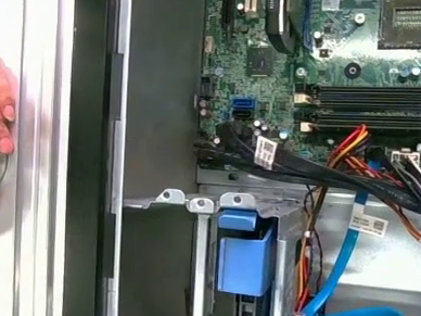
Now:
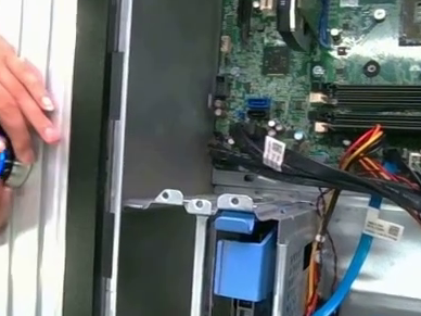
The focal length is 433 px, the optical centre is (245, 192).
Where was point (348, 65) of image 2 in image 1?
[330, 67]
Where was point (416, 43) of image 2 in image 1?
[394, 47]
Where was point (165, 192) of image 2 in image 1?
[166, 192]
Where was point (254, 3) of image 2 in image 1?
[238, 5]
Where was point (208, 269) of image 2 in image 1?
[210, 266]
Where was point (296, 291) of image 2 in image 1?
[290, 285]
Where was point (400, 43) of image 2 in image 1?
[379, 47]
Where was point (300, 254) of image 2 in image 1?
[292, 250]
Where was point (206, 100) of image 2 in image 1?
[192, 100]
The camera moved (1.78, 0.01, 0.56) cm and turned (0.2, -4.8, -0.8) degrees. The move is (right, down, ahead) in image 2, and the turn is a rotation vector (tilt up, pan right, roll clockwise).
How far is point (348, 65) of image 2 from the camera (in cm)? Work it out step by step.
Match in image 1: (330, 67)
Lens distortion: small
With the camera's turn undone = (330, 67) rotated by (-0.2, 4.8, 0.8) degrees = (370, 68)
Disparity in x = 370 - 348 = 22 px
Pixels from centre = 370 - 245 = 125 px
Depth = (focal length * move right - pixels from centre * move ahead) / disparity = (433 * 1.78 - 125 * 0.56) / 22 = (770.74 - 70) / 22 = 700.74 / 22 = 31.9 cm
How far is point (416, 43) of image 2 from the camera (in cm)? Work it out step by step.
Match in image 1: (394, 47)
Lens distortion: small
With the camera's turn undone = (394, 47) rotated by (-0.2, 4.8, 0.8) degrees = (438, 46)
Disparity in x = 438 - 416 = 22 px
Pixels from centre = 438 - 245 = 193 px
Depth = (focal length * move right - pixels from centre * move ahead) / disparity = (433 * 1.78 - 193 * 0.56) / 22 = (770.74 - 108.08) / 22 = 662.66 / 22 = 30.1 cm
